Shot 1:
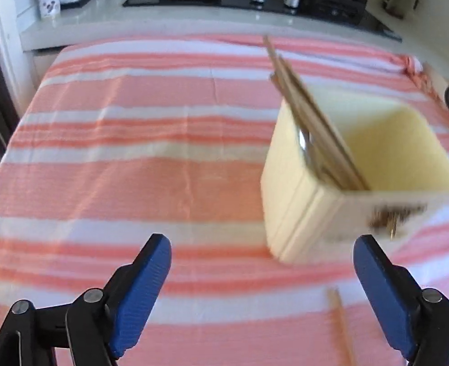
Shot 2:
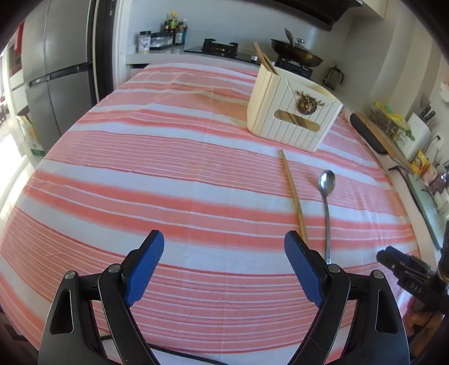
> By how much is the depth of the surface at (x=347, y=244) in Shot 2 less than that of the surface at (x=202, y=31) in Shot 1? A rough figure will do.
0.30 m
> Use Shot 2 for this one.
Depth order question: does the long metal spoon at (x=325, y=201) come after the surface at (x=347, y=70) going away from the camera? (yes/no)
No
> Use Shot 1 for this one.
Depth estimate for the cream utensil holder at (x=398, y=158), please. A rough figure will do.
About 0.26 m
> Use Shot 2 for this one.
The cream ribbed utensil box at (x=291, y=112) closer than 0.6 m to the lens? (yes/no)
Yes
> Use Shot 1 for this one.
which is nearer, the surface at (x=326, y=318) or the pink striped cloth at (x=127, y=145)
The surface at (x=326, y=318)
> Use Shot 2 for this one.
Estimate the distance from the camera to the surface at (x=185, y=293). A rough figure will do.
About 0.13 m
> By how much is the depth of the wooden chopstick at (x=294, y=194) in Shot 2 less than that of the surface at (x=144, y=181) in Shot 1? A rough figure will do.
0.08 m
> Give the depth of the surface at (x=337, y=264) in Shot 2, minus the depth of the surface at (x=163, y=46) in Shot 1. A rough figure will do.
-0.31 m
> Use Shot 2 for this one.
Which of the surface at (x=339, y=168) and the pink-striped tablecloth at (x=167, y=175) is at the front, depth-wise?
The pink-striped tablecloth at (x=167, y=175)
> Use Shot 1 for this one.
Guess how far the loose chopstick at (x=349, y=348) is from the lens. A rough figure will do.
About 0.21 m
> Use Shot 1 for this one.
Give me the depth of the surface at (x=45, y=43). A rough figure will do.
About 0.48 m
